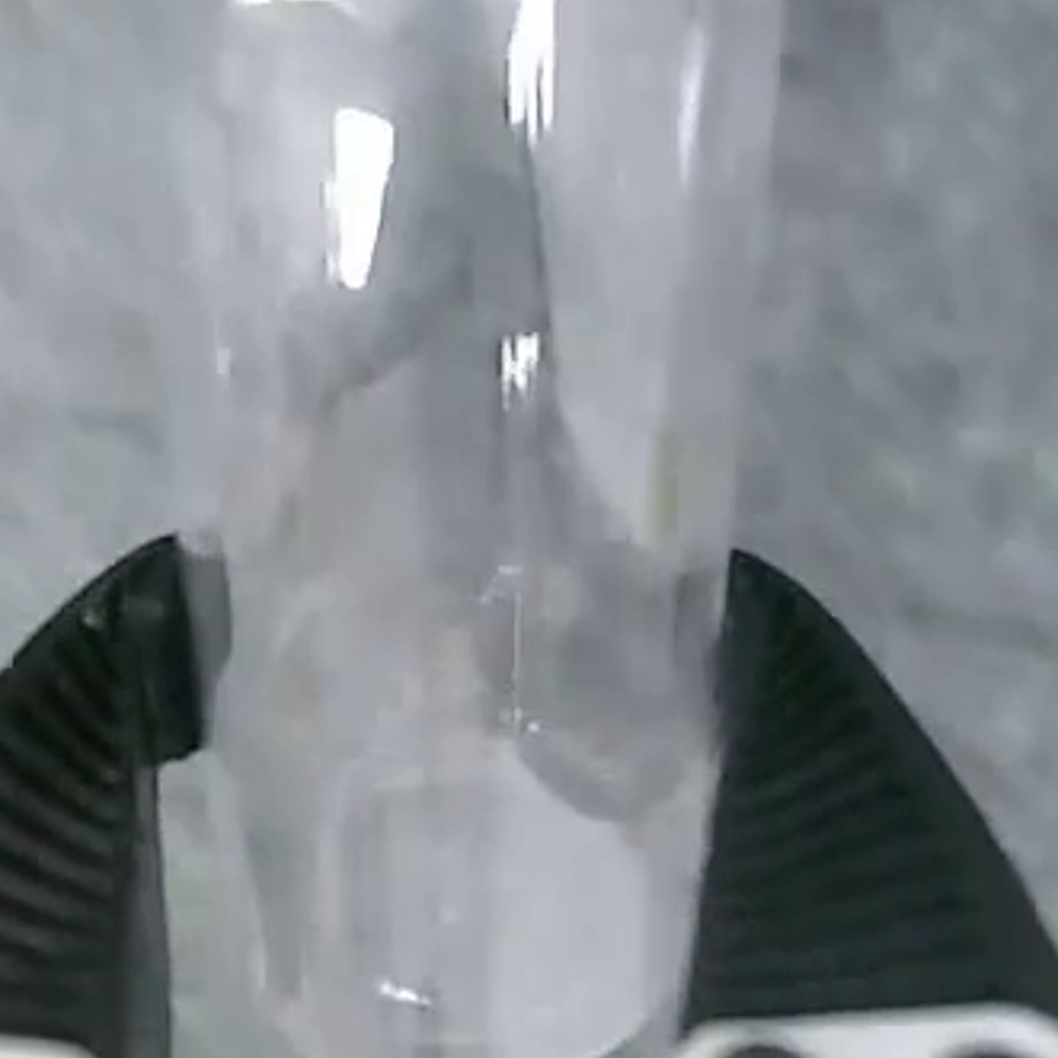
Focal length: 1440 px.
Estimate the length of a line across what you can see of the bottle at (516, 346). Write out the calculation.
Real size: about 4.8 cm
Edges: (174, 346), (743, 346)
Apparent size = 743 - 174 = 569 px
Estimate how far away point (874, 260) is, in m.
0.121
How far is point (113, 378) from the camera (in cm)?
12.9
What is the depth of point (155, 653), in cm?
11.5
